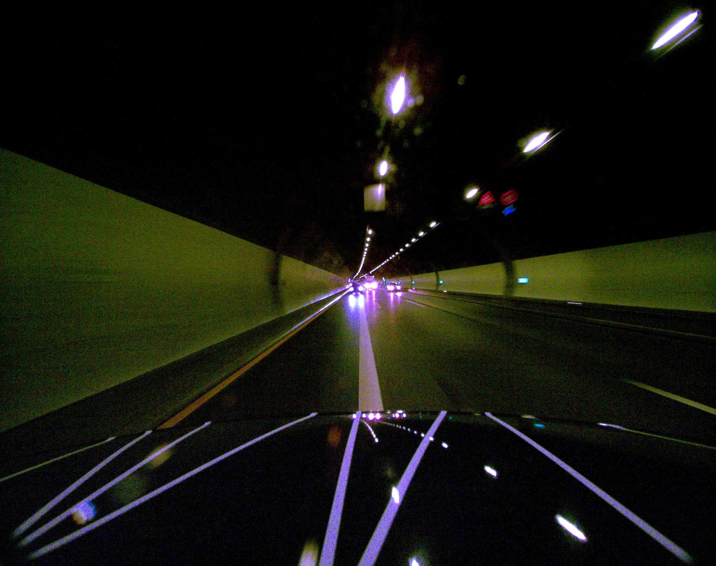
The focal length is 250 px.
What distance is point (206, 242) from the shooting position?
6.35 metres

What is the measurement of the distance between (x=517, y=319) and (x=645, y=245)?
7390mm

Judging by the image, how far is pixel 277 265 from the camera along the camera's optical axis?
37.5 feet

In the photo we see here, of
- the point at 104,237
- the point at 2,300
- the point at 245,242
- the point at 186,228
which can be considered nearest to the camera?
the point at 2,300

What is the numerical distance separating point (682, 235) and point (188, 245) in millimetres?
17007

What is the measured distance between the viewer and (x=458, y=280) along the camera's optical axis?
33.2 meters

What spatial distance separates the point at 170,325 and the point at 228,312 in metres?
2.26

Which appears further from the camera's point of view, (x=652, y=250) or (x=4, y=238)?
(x=652, y=250)

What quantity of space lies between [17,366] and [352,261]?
5036cm

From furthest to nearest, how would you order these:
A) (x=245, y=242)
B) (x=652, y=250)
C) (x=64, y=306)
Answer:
(x=652, y=250) → (x=245, y=242) → (x=64, y=306)

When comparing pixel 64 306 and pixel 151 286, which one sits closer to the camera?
pixel 64 306

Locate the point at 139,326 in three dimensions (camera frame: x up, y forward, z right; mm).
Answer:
(-711, 4427, -3877)

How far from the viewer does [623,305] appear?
12.0 m

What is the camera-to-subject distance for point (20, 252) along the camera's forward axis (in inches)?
116

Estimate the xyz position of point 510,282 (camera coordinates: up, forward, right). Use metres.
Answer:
(0.33, 21.64, 13.00)

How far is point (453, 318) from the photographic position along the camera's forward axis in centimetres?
1057

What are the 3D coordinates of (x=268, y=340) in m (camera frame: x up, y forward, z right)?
(-1.59, 7.41, -2.69)

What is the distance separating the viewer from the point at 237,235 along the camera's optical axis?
7691 mm

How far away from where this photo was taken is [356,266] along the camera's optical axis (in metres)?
77.0

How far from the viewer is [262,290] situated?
10162 mm

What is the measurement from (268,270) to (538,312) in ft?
37.6

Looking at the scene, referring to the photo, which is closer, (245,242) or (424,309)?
(245,242)

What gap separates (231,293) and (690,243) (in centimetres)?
1684
